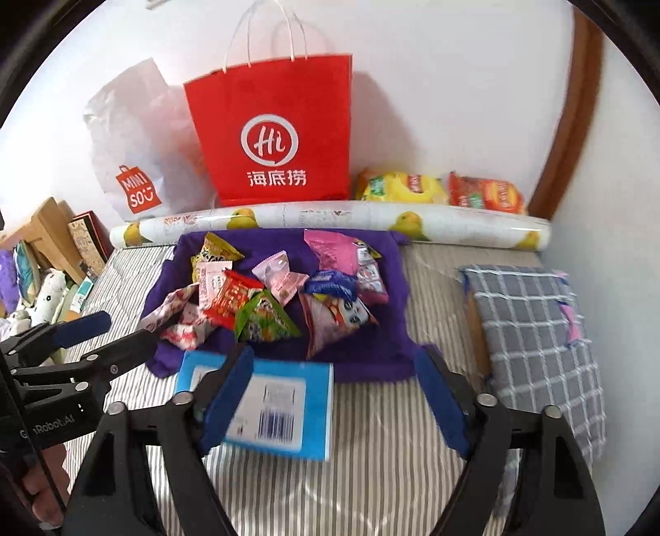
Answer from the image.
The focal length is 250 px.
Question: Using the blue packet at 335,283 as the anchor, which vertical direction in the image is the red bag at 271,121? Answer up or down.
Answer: Up.

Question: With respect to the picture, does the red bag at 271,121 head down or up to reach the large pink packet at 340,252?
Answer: Down.

